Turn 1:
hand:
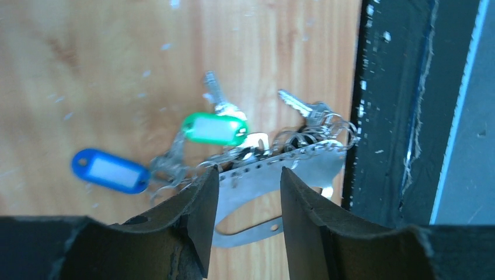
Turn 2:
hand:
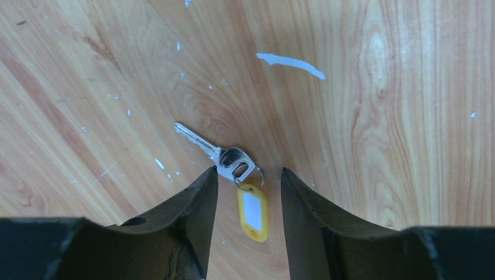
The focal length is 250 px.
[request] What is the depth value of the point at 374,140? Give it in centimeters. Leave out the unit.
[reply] 13.0
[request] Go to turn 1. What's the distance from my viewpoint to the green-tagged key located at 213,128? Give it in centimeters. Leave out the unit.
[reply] 18.1
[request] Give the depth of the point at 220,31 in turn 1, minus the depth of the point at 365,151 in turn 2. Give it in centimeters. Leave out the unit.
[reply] 3.3
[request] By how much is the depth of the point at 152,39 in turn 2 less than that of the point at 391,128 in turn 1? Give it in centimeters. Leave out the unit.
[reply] 11.6
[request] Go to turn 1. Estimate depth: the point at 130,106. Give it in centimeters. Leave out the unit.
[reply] 16.5
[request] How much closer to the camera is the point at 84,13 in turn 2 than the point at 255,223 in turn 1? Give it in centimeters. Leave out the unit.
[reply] 10.1
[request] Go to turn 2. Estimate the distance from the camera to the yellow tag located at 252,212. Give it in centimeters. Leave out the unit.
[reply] 16.2
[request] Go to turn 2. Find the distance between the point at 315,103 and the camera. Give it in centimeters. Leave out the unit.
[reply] 12.6
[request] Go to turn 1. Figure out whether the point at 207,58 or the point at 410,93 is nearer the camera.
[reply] point at 207,58
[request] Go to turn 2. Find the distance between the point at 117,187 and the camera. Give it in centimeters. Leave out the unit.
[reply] 18.9
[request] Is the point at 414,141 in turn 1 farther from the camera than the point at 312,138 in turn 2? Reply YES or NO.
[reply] YES
